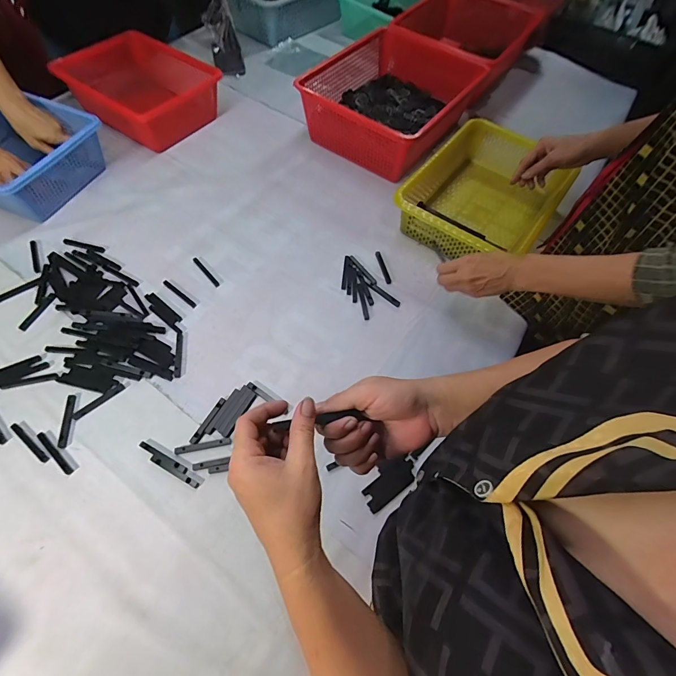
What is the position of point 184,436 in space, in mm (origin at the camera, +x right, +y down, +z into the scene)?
(-220, 142, 534)

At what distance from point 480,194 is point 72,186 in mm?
864

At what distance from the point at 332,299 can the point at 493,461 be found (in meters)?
0.45

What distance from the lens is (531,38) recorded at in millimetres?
1145

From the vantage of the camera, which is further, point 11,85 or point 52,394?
point 11,85

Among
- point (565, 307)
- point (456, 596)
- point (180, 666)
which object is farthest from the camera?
point (565, 307)

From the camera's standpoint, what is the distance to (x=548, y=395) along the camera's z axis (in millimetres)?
257

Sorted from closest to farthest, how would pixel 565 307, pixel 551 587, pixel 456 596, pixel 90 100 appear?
pixel 551 587 < pixel 456 596 < pixel 565 307 < pixel 90 100

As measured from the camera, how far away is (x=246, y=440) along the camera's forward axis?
0.978ft

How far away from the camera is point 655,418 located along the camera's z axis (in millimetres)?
197

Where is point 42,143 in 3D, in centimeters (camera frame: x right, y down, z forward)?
(-59.4, -39.0, 74.8)

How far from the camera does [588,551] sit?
0.678 ft

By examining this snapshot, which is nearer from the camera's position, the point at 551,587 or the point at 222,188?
the point at 551,587

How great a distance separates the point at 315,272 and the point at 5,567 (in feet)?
1.95

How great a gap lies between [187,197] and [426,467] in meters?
0.70

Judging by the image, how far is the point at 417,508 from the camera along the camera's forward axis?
1.139ft

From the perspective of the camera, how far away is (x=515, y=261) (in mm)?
517

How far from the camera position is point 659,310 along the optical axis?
22.6cm

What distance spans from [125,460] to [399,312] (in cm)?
48.0

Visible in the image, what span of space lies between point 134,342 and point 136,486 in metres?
0.22

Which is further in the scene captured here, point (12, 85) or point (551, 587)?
point (12, 85)

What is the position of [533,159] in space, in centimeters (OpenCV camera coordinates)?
(36.1, -33.1, 68.8)

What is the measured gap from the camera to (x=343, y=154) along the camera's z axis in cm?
86.8
